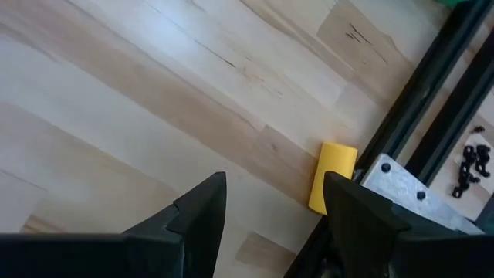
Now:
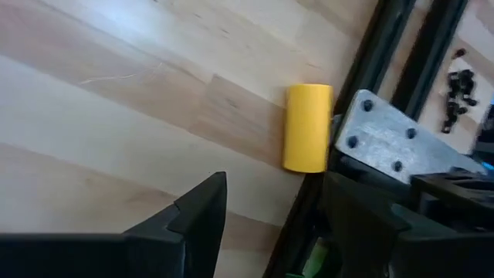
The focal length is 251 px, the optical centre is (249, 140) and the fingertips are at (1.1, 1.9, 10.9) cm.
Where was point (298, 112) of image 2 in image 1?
[327, 164]
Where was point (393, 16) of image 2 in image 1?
[421, 92]
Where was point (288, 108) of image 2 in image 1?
[319, 159]
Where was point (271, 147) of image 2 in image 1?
[300, 188]
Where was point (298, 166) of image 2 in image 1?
[319, 207]
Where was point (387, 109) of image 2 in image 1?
[402, 173]
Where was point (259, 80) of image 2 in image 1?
[300, 133]
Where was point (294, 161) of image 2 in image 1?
[316, 202]
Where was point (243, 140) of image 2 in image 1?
[279, 179]
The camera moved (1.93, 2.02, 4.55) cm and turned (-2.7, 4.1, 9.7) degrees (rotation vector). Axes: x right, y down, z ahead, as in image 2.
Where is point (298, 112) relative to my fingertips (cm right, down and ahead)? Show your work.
Match in image 1: (327, 164)
Lens distortion: small
Without the rotation = (327, 164) rotated by (2.7, -4.1, -9.7) degrees = (309, 140)
Shift in y = 140 − 112 = 28 px
Pixels from centre = 140 − 140 = 0 px
Depth = (focal length × move down − pixels from centre × move ahead) / shift = (251 × 2.02 − 0 × 4.55) / 28 = (507.02 − 0) / 28 = 507.02 / 28 = 18.1 cm
Right of the camera = (x − centre x) × depth / focal length = (298 − 249) × 18.1 / 251 = 3.5 cm
Down from the camera = (y − centre y) × depth / focal length = (112 − 140) × 18.1 / 251 = -2.0 cm
From the fingertips = (right, down, depth) − fingertips = (3.5, -2.0, 18.1) − (1.1, 1.9, 10.9) = (2.4, -3.9, 7.2) cm
Would the fingertips close on that exact spot? no
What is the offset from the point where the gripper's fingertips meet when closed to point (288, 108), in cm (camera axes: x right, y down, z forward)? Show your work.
Match in image 1: (319, 159)
Lens distortion: small
Without the rotation = (319, 159) rotated by (2.7, -4.1, -9.7) degrees = (301, 137)
Shift in y = 137 − 108 = 29 px
Pixels from centre = 137 − 140 = -3 px
Depth = (focal length × move down − pixels from centre × move ahead) / shift = (251 × 2.02 − (-3) × 4.55) / 29 = (507.02 − (-13.65)) / 29 = 520.67 / 29 = 18.0 cm
Right of the camera = (x − centre x) × depth / focal length = (288 − 249) × 18.0 / 251 = 2.8 cm
Down from the camera = (y − centre y) × depth / focal length = (108 − 140) × 18.0 / 251 = -2.3 cm
From the fingertips = (right, down, depth) − fingertips = (2.8, -2.3, 18.0) − (1.1, 1.9, 10.9) = (1.7, -4.2, 7.1) cm
Would the fingertips close on that exact spot? no
